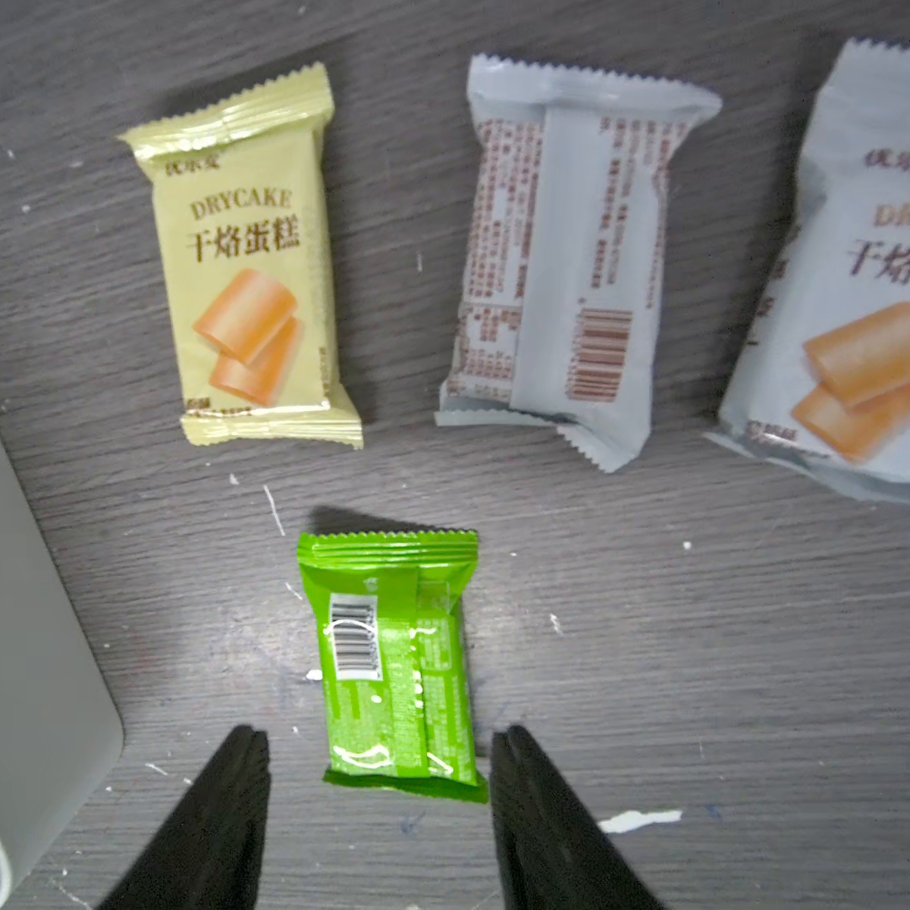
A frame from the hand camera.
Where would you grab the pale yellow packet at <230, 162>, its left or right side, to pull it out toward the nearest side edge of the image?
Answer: left
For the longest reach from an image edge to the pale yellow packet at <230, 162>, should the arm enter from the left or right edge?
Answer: right
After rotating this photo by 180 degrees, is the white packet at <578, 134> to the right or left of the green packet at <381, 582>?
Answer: left
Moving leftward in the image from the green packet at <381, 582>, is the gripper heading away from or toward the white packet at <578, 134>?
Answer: away from
